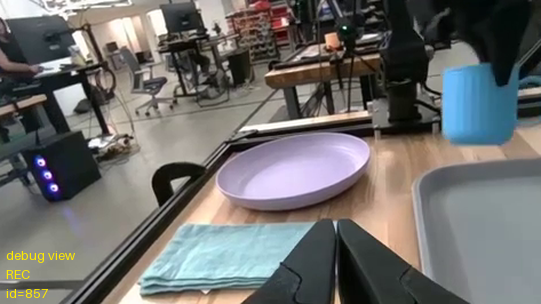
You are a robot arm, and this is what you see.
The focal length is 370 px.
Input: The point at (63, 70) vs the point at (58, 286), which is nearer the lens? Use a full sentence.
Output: Of the point at (63, 70) and the point at (58, 286), the lower depth value goes to the point at (58, 286).
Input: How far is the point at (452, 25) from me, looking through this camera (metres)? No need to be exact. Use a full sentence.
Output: Seen from the camera, the point at (452, 25) lies at a depth of 0.4m.
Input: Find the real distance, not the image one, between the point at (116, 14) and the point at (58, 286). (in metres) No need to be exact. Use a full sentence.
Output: From the point at (116, 14) to the point at (58, 286) it is 4.3m.
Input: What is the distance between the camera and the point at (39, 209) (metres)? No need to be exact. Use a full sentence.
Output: The range from the camera to the point at (39, 209) is 3.5m.
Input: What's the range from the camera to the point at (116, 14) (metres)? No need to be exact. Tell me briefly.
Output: From the lens, the point at (116, 14) is about 5.4m away.
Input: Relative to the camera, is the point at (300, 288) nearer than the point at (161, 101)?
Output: Yes
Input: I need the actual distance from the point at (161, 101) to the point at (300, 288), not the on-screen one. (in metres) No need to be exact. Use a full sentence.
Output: The vector from the point at (161, 101) to the point at (300, 288) has a length of 6.2m.
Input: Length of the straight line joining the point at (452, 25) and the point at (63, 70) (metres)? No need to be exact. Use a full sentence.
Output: The distance separating the point at (452, 25) and the point at (63, 70) is roughly 4.5m.
